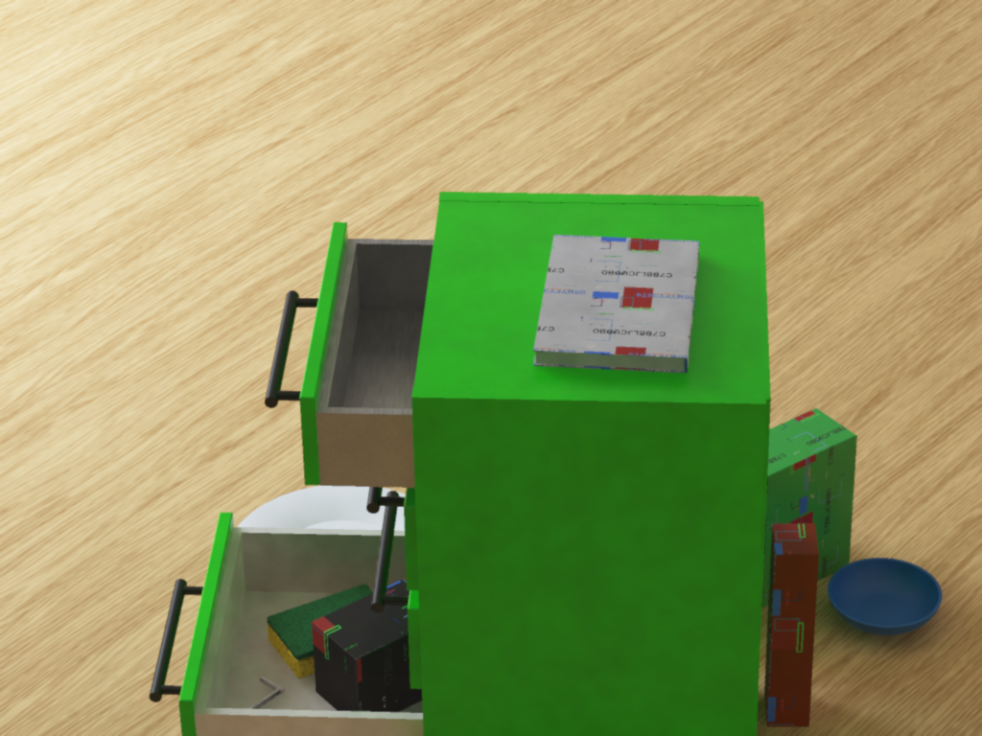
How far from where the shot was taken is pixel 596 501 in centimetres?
236.4

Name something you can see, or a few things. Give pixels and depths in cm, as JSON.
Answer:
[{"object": "bowl", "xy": [884, 595], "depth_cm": 294.7}, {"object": "box", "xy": [790, 624], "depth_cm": 272.9}]

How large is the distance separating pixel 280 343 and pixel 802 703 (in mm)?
629

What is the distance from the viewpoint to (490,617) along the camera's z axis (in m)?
2.43

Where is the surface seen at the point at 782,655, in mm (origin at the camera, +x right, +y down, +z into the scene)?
(260, 256, 2748)

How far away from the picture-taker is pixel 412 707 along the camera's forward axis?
8.664ft

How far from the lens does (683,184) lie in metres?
3.61

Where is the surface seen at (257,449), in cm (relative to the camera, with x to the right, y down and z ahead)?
(-24.0, 8.4, 317.2)

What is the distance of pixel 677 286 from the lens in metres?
2.42

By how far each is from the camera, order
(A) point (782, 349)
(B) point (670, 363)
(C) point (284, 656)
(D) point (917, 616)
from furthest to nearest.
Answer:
(A) point (782, 349), (D) point (917, 616), (C) point (284, 656), (B) point (670, 363)

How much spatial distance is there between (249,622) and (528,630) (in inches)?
15.41

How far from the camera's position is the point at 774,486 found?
2.87 meters

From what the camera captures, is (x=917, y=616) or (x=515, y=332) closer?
(x=515, y=332)

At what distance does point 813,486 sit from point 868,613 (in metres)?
0.14

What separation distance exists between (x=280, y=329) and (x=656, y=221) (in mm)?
321

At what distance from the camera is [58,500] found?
10.180 ft

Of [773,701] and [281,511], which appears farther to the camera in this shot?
[281,511]

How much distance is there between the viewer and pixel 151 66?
12.715ft
